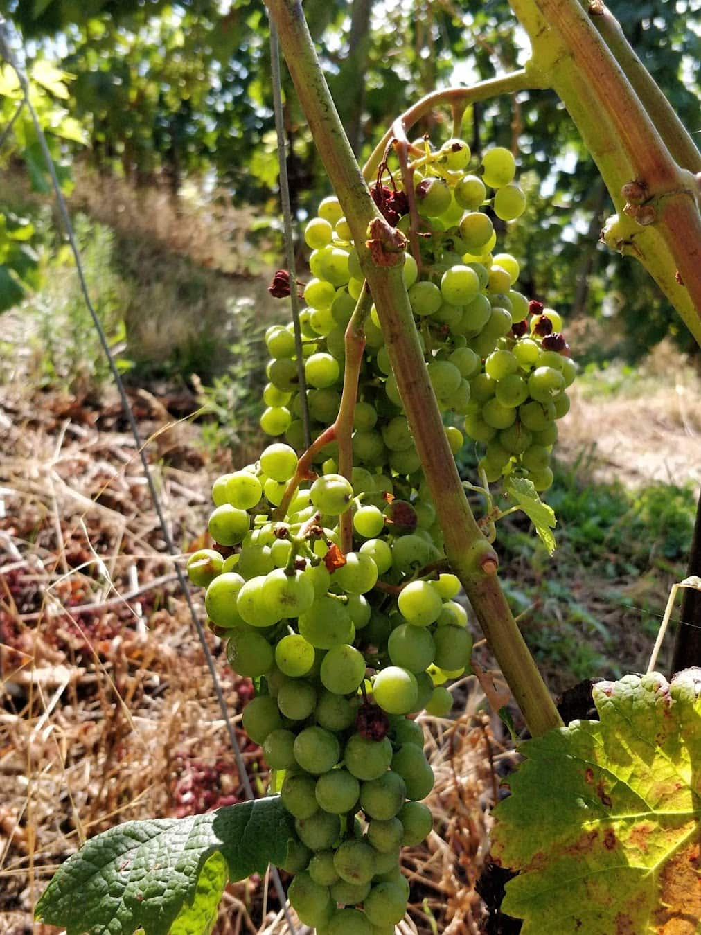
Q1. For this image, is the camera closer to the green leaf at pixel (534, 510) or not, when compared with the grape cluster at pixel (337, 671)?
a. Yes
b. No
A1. b

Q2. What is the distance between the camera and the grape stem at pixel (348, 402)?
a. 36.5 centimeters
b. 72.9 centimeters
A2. a

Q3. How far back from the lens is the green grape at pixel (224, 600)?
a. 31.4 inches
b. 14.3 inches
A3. b

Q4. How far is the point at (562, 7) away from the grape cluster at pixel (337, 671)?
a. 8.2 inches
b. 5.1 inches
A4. a

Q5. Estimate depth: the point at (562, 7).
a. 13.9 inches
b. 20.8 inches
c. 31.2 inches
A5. a

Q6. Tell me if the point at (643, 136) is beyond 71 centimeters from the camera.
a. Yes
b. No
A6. b

